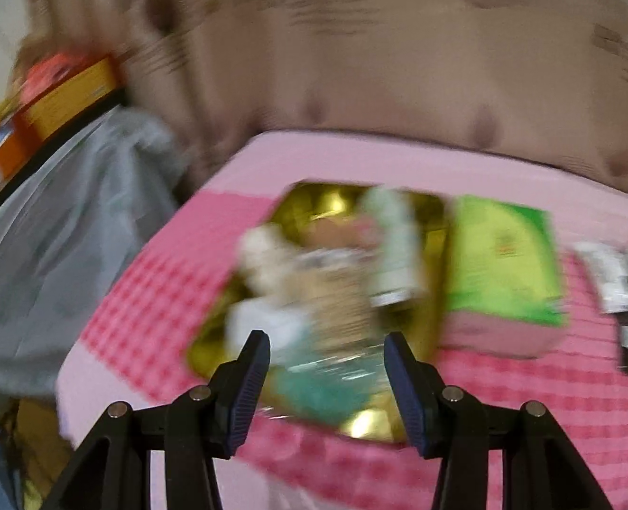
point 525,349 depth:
176 millimeters
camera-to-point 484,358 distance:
201 millimeters
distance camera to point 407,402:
82 millimeters
